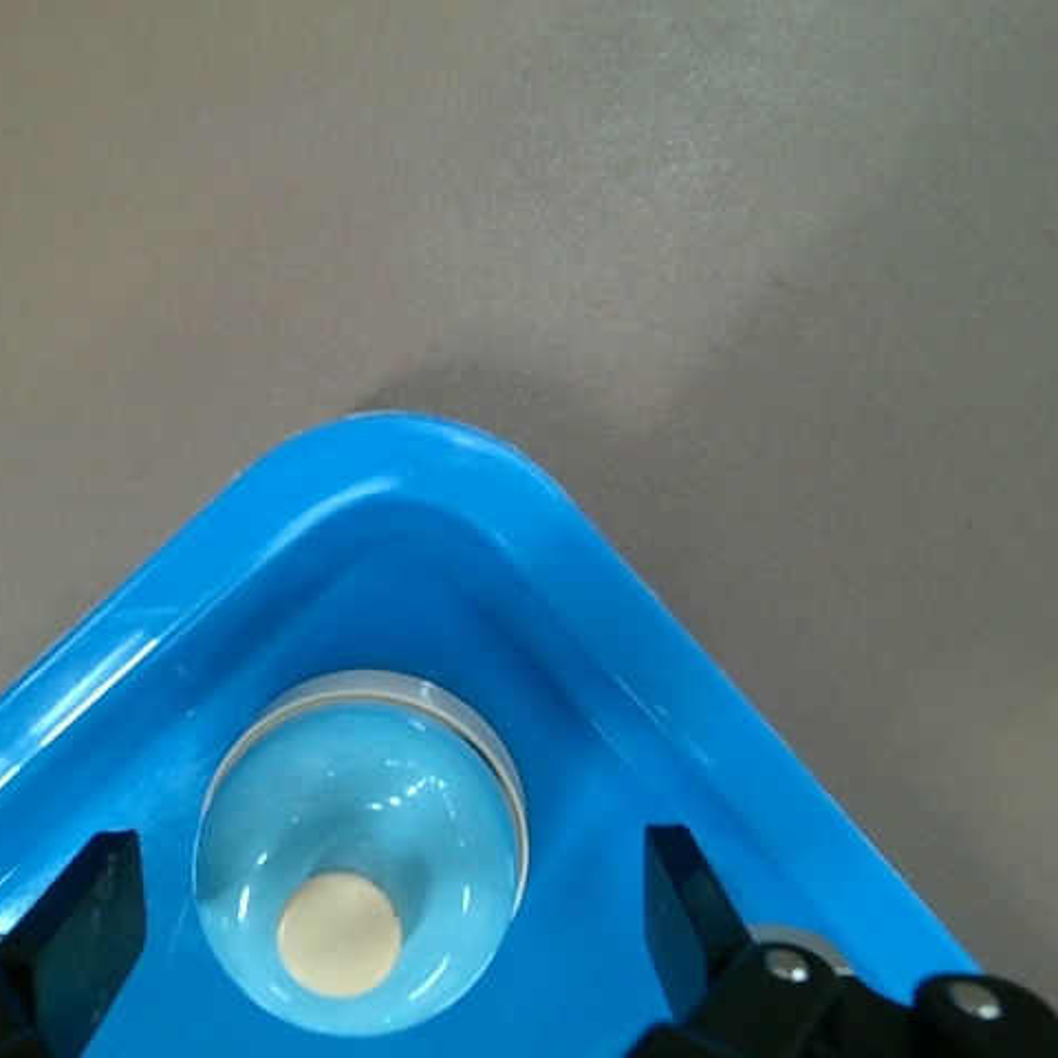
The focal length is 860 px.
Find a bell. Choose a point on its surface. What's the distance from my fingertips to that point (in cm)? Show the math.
Where the fingertips would meet: at (391, 843), depth ≈ 16.4 cm
Bell: at (362, 882), depth ≈ 13.4 cm
Ahead = object depth - fingertip depth = 13.4 - 16.4 = -3.0 cm
Right of the fingertips ≈ -0.3 cm
Down from the fingertips ≈ -0.5 cm
Distance = √(ahead² + right² + down²) = √((-3.0)² + (-0.3)² + (-0.5)²) = 3.1 cm
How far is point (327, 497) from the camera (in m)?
0.140
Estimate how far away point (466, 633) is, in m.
0.170
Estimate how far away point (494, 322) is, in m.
0.168
